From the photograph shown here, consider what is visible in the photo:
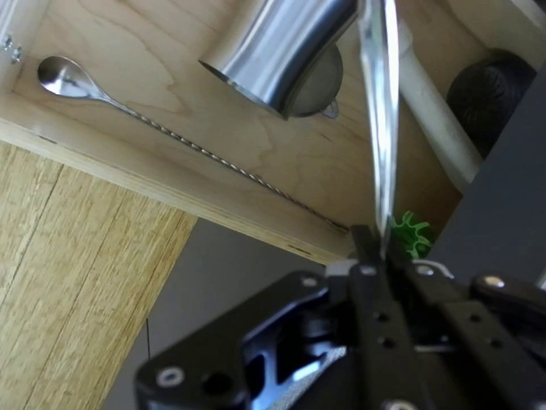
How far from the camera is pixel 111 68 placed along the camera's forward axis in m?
0.330

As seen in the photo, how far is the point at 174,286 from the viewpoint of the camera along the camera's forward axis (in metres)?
0.854

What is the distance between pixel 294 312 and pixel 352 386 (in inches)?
1.12

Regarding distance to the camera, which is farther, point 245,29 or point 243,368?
point 245,29

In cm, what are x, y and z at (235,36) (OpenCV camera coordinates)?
(-2.6, -11.9, 29.6)

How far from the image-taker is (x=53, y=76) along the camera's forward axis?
1.038 feet

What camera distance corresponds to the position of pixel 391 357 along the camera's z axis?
0.082 m

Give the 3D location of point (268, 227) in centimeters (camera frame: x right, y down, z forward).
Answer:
(-0.3, 1.8, 32.5)

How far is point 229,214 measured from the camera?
31.1cm

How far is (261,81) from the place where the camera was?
0.300m

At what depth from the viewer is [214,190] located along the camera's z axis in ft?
1.120

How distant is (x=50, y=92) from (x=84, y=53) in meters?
0.039

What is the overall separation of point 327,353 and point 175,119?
10.92 inches

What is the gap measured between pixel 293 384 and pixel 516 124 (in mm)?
289

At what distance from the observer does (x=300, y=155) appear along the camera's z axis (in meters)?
0.390

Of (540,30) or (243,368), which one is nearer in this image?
(243,368)

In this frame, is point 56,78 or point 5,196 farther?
point 5,196

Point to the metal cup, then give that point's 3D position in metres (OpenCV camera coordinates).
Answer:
(282,54), at (0.007, -0.106, 0.296)
